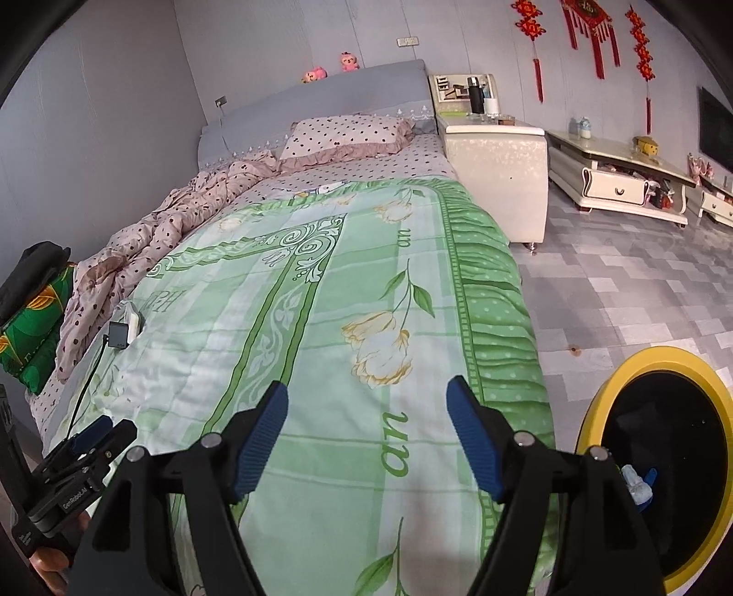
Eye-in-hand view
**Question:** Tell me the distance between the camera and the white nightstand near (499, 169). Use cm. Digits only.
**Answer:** 98.1

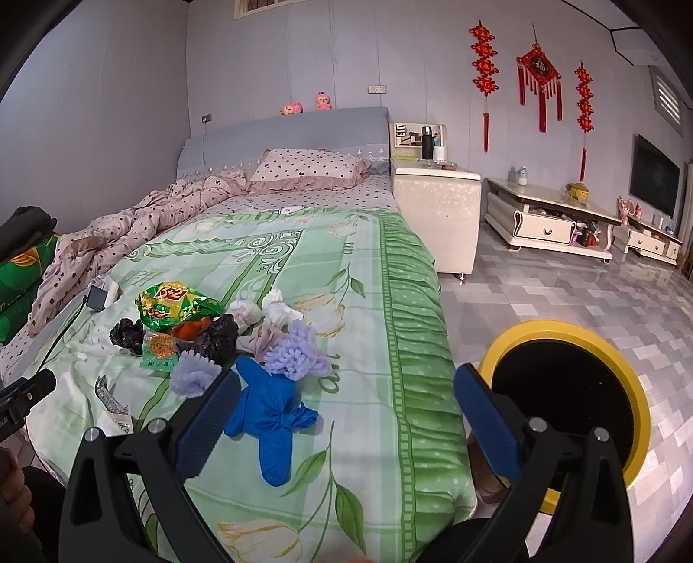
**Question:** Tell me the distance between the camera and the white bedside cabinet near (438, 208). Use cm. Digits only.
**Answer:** 123.1

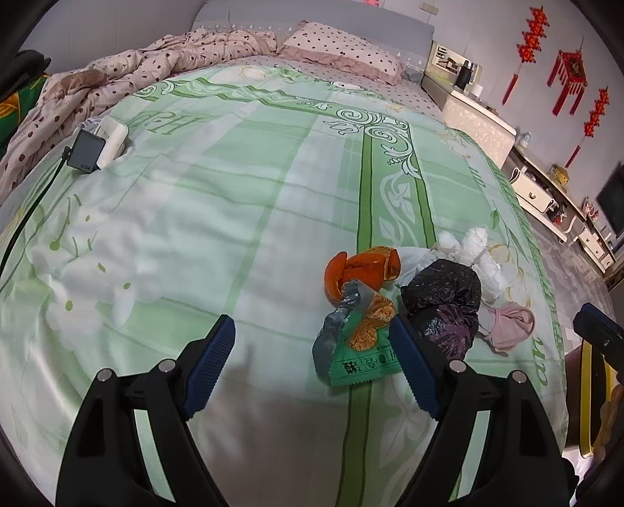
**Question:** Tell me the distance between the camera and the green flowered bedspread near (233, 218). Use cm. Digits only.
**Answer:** 22.7

